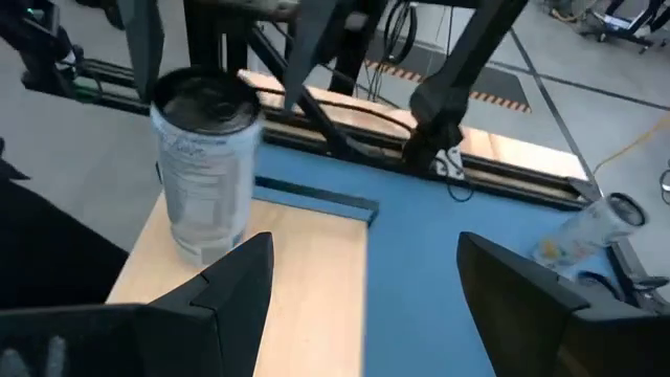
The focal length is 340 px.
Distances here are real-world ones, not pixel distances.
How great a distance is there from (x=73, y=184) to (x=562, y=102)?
3331 mm

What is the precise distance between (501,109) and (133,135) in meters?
2.381

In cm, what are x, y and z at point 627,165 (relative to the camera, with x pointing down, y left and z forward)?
(-17.4, -210.8, 245.1)

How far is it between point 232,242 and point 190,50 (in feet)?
1.061

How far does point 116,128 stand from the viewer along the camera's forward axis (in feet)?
5.141

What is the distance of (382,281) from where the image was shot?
0.466 m

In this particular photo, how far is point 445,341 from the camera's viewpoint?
1.430 feet

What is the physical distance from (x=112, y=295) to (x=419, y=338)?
0.344 meters

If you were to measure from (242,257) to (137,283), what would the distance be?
0.215 metres

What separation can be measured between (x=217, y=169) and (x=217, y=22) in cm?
31.7

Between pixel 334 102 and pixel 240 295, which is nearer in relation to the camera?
pixel 240 295

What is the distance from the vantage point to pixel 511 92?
2.687 meters

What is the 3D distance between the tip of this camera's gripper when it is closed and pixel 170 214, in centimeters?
15.7

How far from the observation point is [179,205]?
19.6 cm

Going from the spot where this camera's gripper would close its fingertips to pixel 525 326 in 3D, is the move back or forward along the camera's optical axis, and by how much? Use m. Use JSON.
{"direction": "back", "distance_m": 0.037}

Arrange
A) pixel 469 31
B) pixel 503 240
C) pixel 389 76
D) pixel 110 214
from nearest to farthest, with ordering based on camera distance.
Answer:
pixel 469 31 < pixel 503 240 < pixel 110 214 < pixel 389 76

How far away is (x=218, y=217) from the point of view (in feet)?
0.668

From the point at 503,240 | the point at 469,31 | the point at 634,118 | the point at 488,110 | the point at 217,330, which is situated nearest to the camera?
the point at 217,330

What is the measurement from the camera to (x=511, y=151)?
2.302 feet

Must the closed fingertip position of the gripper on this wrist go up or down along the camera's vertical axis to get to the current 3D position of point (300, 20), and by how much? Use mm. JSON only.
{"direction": "up", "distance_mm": 113}

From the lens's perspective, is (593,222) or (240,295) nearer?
(240,295)

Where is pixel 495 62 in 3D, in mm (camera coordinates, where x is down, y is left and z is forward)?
(-1112, -1364, 2939)

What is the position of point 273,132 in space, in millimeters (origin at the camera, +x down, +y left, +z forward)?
(-95, 109, 566)

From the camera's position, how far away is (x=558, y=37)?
3.561 m

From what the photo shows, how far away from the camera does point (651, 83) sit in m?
3.426

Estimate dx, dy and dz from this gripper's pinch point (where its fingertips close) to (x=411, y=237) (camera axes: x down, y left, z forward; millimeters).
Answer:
(55, -101, 413)

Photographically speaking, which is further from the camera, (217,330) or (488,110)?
(488,110)
